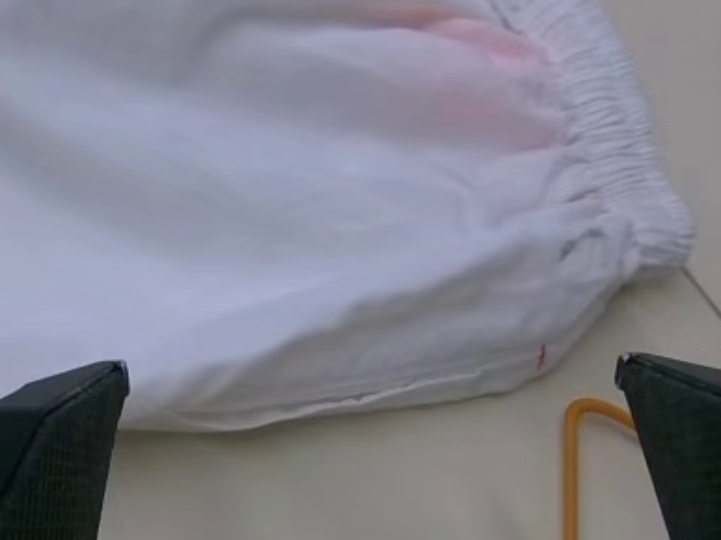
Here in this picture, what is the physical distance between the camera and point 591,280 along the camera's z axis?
0.769 ft

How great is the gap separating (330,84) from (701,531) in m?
0.216

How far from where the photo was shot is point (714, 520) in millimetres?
81

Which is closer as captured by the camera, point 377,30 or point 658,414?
point 658,414

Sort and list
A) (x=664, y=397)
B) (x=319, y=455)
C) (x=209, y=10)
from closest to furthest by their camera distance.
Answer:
(x=664, y=397), (x=319, y=455), (x=209, y=10)

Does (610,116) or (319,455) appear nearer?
(319,455)

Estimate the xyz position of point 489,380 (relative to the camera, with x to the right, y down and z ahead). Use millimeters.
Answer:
(39, 34, 225)

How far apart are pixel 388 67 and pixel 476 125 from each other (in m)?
0.040

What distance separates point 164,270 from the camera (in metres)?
0.219

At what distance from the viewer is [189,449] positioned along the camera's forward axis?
0.648 feet

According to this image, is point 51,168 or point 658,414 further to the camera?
point 51,168

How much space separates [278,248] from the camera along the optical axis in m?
0.228

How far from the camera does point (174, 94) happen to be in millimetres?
256

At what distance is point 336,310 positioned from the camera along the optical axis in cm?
21.1

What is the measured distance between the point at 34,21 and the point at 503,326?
0.652 feet

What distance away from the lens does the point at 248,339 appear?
0.677 ft

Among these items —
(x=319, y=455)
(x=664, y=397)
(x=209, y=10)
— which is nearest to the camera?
(x=664, y=397)

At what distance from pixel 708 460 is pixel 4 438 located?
0.075 metres

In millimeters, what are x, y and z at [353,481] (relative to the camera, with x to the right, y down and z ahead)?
(-2, 59, 203)

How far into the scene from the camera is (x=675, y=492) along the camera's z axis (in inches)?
3.55

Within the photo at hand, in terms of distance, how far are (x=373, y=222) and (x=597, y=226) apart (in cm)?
7.1

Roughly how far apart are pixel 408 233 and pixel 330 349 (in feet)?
0.167

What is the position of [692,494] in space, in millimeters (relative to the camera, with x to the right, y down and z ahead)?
(38, 26, 86)
